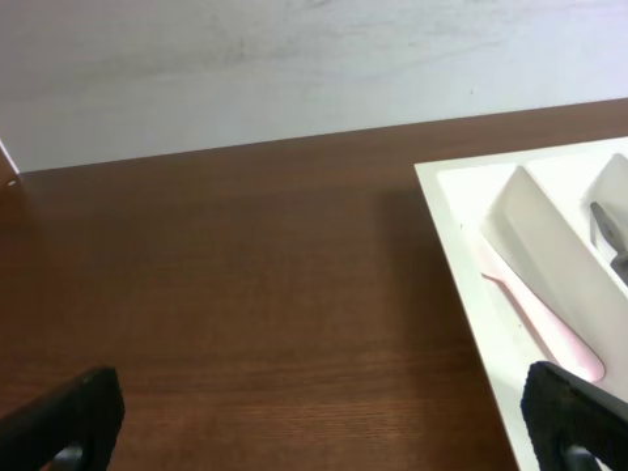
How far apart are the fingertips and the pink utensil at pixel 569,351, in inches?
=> Distance is 9.4in.
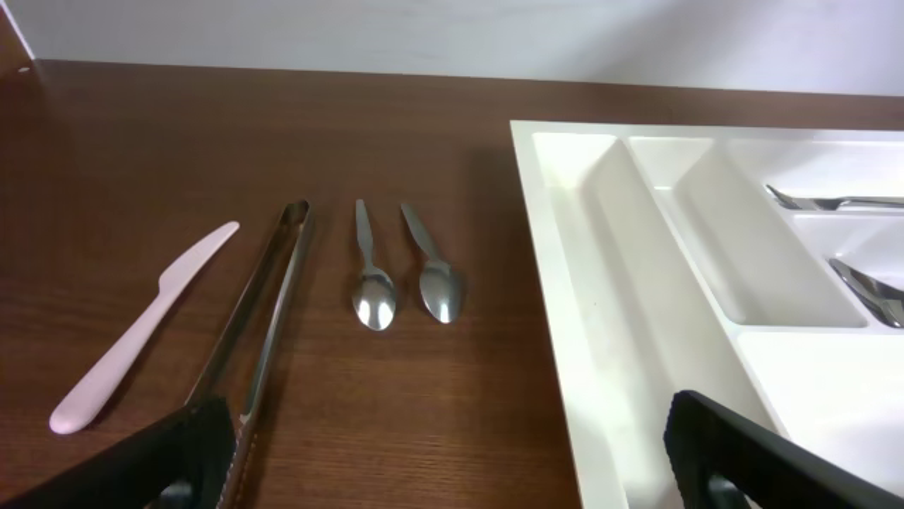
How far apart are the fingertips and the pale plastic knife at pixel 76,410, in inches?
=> Distance is 9.7in.
